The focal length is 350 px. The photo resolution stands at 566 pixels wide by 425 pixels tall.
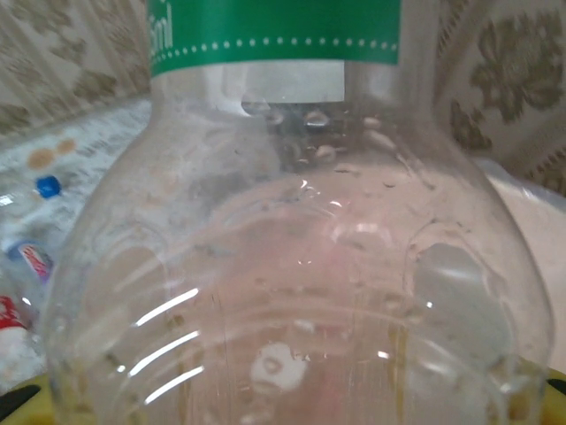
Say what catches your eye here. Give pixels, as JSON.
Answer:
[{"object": "green-labelled bottle", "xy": [292, 222]}]

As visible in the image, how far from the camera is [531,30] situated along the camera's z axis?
19.8cm

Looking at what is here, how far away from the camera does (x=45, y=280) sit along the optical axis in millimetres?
402

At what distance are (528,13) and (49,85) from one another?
59.9cm

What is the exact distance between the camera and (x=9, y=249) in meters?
0.426

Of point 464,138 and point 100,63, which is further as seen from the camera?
point 100,63

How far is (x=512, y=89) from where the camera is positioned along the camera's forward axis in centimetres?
22.3

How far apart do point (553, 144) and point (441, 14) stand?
0.122 meters

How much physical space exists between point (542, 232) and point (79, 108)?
650 mm

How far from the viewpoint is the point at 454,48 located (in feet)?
0.827

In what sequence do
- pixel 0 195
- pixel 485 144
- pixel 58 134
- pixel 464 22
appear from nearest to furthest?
pixel 464 22
pixel 485 144
pixel 0 195
pixel 58 134

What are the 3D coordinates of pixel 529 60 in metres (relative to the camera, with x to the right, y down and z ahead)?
(0.147, -0.091, 0.206)

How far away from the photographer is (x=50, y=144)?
53.9 cm

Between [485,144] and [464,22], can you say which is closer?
[464,22]

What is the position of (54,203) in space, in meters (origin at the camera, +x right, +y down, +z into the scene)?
(-0.336, -0.013, 0.497)

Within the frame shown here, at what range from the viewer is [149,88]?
0.603 metres

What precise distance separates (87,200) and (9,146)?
18.2 cm

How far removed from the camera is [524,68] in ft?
0.690
